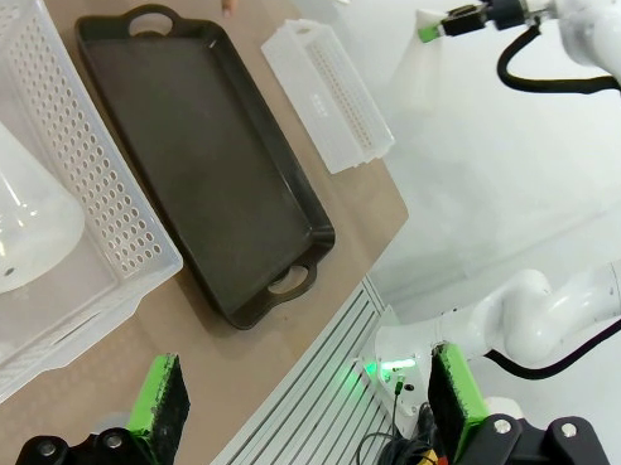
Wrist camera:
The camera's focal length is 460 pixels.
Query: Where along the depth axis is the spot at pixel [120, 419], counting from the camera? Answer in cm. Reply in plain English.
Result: In this image, the depth of the spot at pixel [120, 419] is roughly 31.2 centimetres.
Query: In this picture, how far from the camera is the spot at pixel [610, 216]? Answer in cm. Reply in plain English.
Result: The spot at pixel [610, 216] has a depth from the camera of 147.1 centimetres.
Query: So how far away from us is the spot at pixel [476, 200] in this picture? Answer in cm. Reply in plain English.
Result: Measured from the camera, the spot at pixel [476, 200] is 166.2 centimetres away.
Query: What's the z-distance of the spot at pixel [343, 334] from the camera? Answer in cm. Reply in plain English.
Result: In camera coordinates, the spot at pixel [343, 334] has a depth of 92.8 centimetres.
